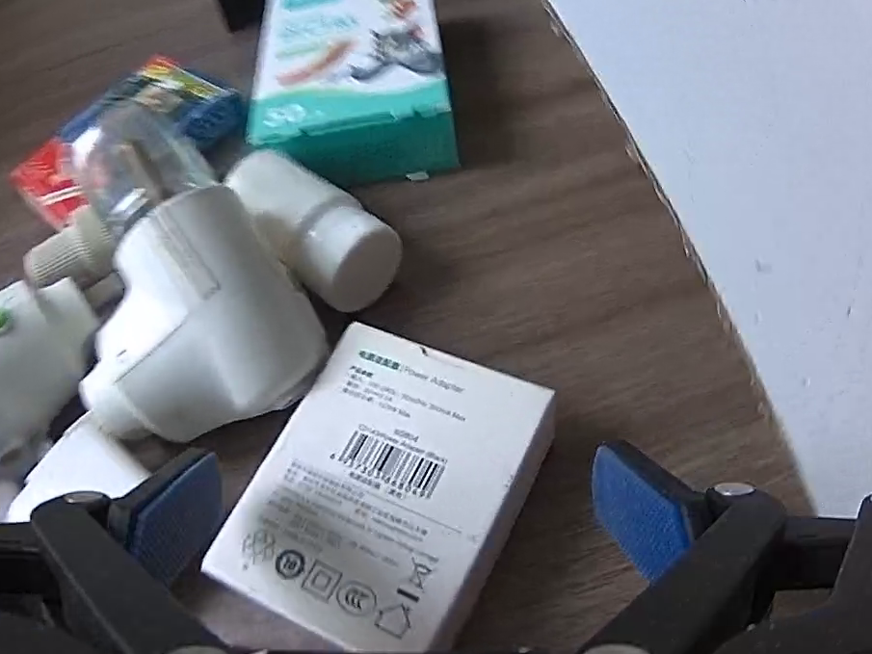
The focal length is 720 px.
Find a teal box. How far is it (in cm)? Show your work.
Position in the image: (351, 89)
Endpoints: (250, 98), (443, 66)
Size in the image = √((443 - 250)² + (98 - 66)²) = 196 px
Physical size ≈ 7.0 cm
Depth = focal length · physical size / size in the image = 720 · 7.0 / 196 = 25.7 cm
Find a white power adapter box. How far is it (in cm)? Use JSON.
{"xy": [372, 524], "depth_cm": 15.6}
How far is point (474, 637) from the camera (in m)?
0.159
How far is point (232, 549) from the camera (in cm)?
15.7
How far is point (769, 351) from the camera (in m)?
0.189
